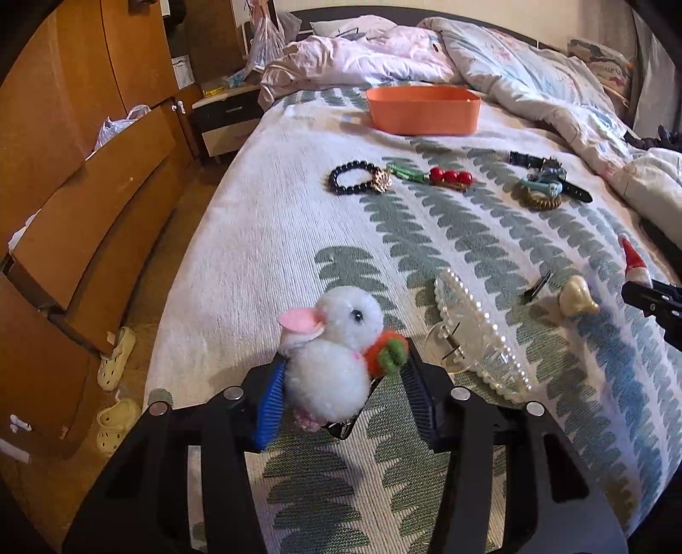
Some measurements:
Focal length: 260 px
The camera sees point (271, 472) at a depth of 11.2 centimeters.
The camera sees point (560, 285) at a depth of 17.4 centimeters.
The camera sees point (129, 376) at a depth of 57.6 centimeters.
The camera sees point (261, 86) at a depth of 74.0 centimeters.
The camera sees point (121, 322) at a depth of 68.3 centimeters.
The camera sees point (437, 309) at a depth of 18.0 centimeters.
